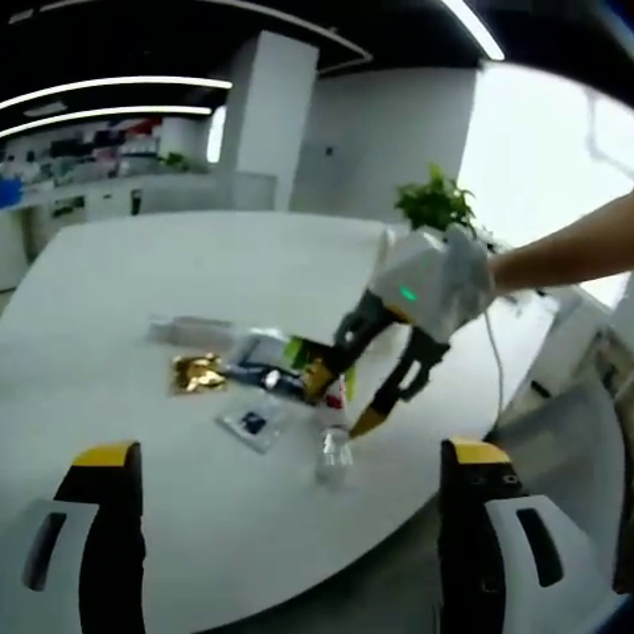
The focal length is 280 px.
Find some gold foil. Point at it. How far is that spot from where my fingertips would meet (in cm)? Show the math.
Where the fingertips would meet: pixel (276, 433), depth ≈ 12.4 cm
Gold foil: pixel (197, 375), depth ≈ 31.0 cm
Forward = object depth - fingertip depth = 31.0 - 12.4 = 18.6 cm
Right of the fingertips ≈ -9.5 cm
Down from the fingertips ≈ 0.8 cm
Total distance = sqrt(forward^2 + right^2 + down^2) = sqrt(18.6^2 + (-9.5)^2 + 0.8^2) = 20.9 cm
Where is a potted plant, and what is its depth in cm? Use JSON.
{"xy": [435, 205], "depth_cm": 89.1}
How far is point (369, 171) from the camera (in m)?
2.556
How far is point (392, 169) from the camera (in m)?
2.343
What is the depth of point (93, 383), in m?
0.266
